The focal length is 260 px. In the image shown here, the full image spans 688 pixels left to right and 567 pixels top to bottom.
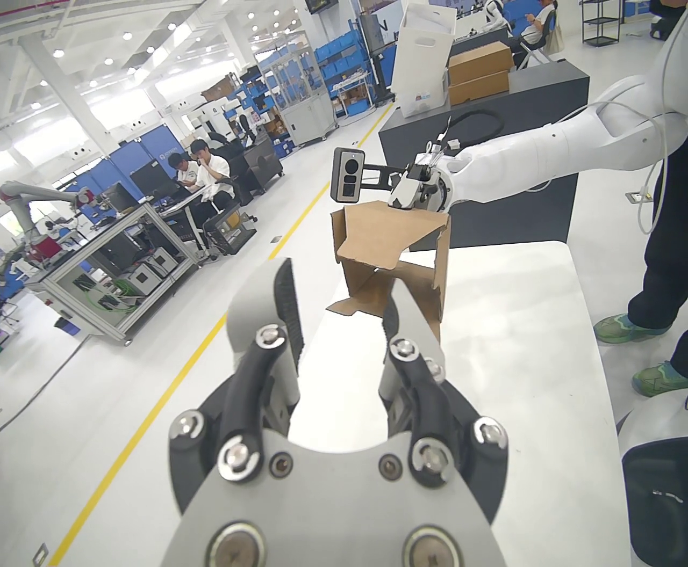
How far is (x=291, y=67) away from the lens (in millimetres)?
5262

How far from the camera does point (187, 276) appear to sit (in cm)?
310.3

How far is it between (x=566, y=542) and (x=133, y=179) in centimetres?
383.1

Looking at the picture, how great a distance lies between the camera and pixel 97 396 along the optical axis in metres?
2.083

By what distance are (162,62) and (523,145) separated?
8588mm

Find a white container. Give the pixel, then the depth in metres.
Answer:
(424, 65), 0.946 metres

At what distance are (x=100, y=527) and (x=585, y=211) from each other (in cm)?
340.3

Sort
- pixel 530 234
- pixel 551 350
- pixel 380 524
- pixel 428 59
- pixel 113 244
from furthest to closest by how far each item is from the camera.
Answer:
pixel 113 244 > pixel 530 234 > pixel 428 59 > pixel 551 350 > pixel 380 524

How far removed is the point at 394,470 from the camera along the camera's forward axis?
0.201ft

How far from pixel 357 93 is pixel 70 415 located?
749.6cm

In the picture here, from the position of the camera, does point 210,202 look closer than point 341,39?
Yes

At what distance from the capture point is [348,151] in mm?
317

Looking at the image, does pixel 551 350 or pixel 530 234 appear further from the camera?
pixel 530 234

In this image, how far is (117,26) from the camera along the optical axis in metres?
4.811

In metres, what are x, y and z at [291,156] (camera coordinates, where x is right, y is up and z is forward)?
(-0.977, 2.885, 5.622)

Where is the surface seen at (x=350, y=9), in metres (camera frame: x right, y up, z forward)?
(0.323, 6.082, 5.213)

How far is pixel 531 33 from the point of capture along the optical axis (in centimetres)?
329.1

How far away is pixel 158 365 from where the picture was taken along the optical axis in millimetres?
2037
